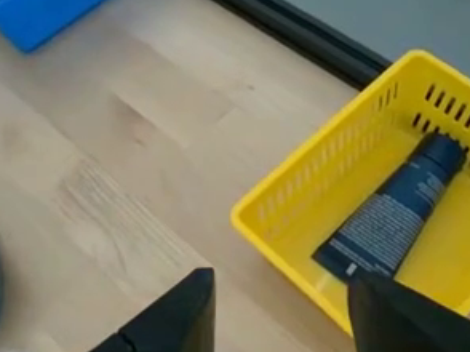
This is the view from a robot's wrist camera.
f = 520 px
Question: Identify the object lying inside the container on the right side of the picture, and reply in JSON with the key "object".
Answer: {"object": "dark blue tube"}

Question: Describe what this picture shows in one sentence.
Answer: A dark blue tube lies in a yellow plastic basket on a light wooden surface, with black gripper fingers at the bottom edge and part of a blue object at the top left.

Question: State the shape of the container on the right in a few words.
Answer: Rectangular with rounded corners

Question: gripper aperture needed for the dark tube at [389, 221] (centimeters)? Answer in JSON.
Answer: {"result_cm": 3.4}

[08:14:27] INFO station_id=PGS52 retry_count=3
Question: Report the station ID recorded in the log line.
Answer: The station ID is PGS52.

